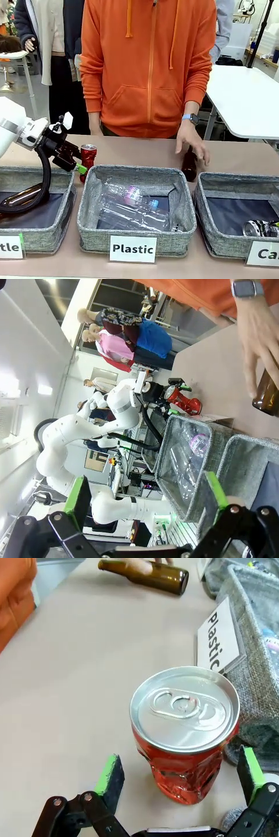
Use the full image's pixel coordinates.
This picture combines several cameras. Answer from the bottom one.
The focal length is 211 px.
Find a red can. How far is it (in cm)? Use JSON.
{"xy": [184, 733], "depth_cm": 8.7}
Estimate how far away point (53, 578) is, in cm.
82.6
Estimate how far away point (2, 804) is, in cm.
16.0
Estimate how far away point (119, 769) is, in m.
0.130
